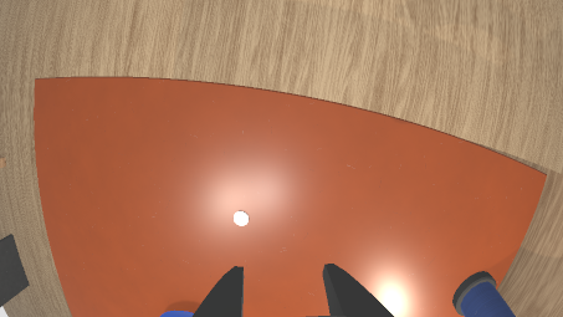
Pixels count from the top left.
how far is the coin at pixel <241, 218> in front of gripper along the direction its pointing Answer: 19.8 cm.
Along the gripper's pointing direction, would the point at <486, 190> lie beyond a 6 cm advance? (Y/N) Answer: Y.
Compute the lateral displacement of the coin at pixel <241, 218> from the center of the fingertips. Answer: Left 3.3 cm.
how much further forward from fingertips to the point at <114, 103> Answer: 27.6 cm.
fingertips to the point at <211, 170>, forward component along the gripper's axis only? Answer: 22.2 cm.
